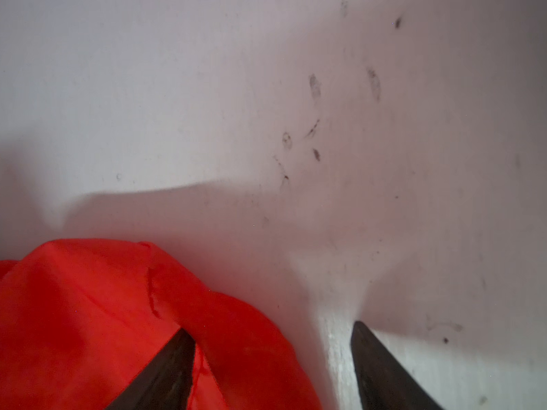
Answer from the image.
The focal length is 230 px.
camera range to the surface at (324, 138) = 10.1 cm
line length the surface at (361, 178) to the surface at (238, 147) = 5.9 cm
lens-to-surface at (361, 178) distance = 9.7 cm
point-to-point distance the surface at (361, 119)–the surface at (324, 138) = 1.6 cm
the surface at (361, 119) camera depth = 9.6 cm
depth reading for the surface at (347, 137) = 9.8 cm
